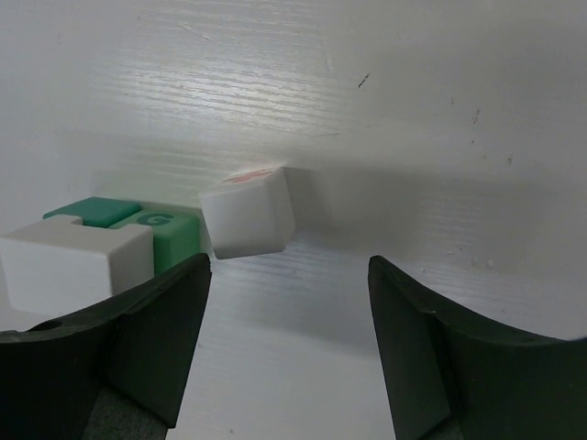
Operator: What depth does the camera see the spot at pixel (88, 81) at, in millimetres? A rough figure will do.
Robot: 163
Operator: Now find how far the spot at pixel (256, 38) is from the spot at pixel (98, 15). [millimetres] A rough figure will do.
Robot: 71
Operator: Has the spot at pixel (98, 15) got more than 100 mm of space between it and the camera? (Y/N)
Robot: Y
